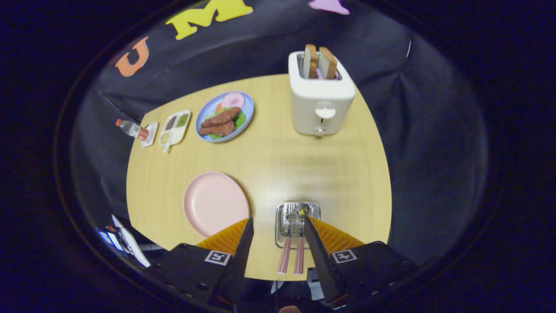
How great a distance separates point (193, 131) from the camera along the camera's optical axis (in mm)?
411

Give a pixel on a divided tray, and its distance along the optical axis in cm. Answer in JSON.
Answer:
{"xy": [174, 125], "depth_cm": 40.5}

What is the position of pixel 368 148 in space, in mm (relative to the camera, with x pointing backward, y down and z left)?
(-331, -37, -238)

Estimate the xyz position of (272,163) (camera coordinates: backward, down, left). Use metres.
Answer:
(-0.349, 0.010, 0.023)

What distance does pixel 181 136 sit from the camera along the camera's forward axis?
0.388 meters

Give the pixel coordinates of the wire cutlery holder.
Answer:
[298,221]

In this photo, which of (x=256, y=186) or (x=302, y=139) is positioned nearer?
(x=256, y=186)

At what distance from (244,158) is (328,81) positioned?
28.8cm

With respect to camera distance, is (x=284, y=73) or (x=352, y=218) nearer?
(x=352, y=218)

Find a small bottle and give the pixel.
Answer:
(129, 128)

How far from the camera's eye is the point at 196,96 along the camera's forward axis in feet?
1.540

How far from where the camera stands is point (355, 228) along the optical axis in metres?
0.269

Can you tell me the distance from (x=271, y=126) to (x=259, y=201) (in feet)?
0.767

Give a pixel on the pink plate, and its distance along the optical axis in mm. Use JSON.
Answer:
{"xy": [215, 203], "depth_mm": 322}

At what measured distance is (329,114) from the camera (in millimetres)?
235

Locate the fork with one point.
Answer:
(283, 255)

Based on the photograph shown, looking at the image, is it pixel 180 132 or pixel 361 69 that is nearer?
pixel 180 132

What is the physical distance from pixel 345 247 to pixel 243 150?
348 millimetres

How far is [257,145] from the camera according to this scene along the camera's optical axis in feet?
1.208

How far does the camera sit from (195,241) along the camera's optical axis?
29.4 centimetres

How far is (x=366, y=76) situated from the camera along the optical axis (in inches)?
19.36

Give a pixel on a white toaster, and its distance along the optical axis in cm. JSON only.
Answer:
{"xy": [320, 98], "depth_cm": 21.2}

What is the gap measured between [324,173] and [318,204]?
8.6 centimetres
